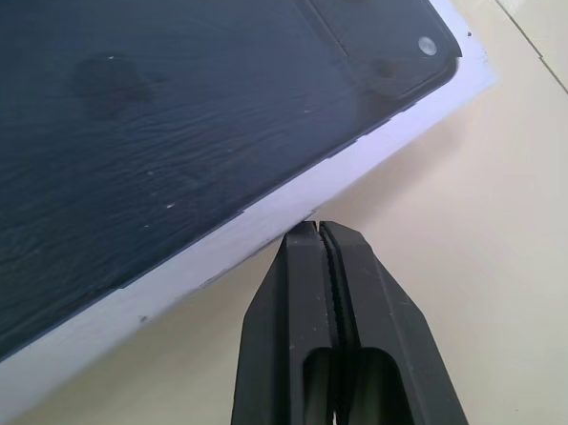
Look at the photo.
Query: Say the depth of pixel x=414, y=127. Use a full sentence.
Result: Pixel x=414, y=127 has a depth from the camera of 110 mm.
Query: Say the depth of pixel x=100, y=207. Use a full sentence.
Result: Pixel x=100, y=207 has a depth from the camera of 79 mm.
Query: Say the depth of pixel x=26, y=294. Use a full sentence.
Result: Pixel x=26, y=294 has a depth from the camera of 70 mm.
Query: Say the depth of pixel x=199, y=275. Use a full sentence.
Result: Pixel x=199, y=275 has a depth from the camera of 79 mm.
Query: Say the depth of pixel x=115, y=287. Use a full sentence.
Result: Pixel x=115, y=287 has a depth from the camera of 75 mm.
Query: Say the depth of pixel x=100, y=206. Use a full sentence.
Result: Pixel x=100, y=206 has a depth from the camera of 79 mm.
